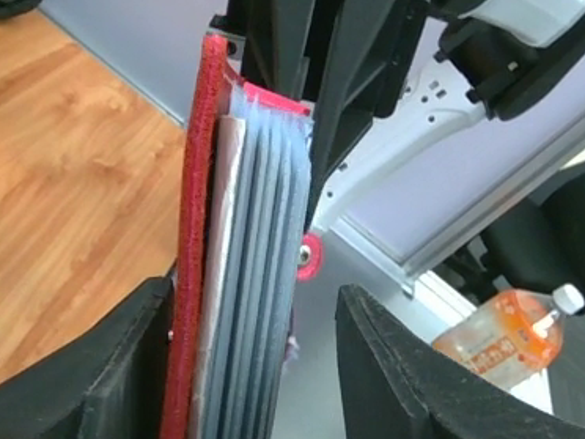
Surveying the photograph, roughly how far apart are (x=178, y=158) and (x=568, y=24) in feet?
1.560

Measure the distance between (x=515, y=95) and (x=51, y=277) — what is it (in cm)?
42.7

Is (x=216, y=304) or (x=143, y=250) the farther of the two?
(x=143, y=250)

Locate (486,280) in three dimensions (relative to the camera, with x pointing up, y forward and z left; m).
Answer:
(-0.232, 2.626, -0.733)

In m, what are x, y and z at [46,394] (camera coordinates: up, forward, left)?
(-0.021, 0.081, 0.030)

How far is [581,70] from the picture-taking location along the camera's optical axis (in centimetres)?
81.0

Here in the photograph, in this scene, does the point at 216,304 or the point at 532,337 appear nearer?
the point at 216,304

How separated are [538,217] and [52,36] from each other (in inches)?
92.51

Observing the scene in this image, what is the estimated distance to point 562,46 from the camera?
531mm

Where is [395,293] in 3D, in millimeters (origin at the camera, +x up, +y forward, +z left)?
(-102, 958, -142)

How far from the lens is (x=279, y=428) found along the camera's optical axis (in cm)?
66.3

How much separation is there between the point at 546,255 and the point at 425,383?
103.81 inches

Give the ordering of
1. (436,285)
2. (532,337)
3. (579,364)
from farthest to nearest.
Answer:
(579,364) → (436,285) → (532,337)

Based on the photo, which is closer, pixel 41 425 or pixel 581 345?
pixel 41 425

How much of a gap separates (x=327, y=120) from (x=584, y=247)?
2.585 meters

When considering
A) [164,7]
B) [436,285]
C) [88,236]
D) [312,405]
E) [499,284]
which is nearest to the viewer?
[88,236]

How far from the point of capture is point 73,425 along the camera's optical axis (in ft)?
0.233

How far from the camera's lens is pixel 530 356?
79.4 centimetres

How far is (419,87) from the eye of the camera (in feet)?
1.908

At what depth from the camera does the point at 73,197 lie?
2.209 feet

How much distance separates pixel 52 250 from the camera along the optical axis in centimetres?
61.5

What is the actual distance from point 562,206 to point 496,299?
84.13 inches

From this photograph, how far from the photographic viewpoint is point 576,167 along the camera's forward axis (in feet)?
9.626
